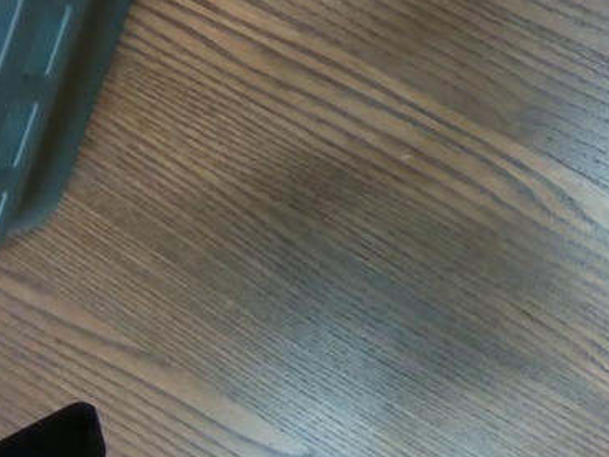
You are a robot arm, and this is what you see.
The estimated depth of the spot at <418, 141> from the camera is 8 inches.
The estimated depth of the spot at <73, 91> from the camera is 9 inches.
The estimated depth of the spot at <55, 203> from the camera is 10 inches.
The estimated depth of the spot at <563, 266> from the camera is 8 inches.
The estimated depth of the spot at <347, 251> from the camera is 9 inches.
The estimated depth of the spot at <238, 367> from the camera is 10 inches.
